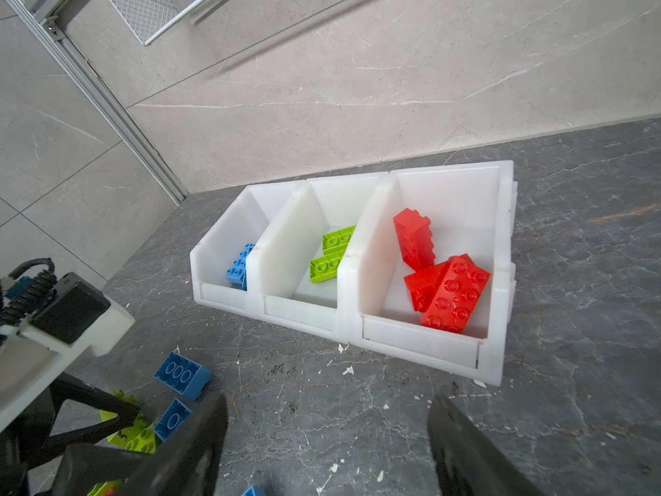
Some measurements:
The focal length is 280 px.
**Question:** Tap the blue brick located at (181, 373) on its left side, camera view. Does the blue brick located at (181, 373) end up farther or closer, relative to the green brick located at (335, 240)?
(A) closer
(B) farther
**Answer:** (A) closer

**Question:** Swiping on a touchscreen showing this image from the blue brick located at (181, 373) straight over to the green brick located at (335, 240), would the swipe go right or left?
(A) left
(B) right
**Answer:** (B) right

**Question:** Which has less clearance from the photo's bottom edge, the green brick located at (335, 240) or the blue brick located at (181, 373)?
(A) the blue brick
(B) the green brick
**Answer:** (A) the blue brick

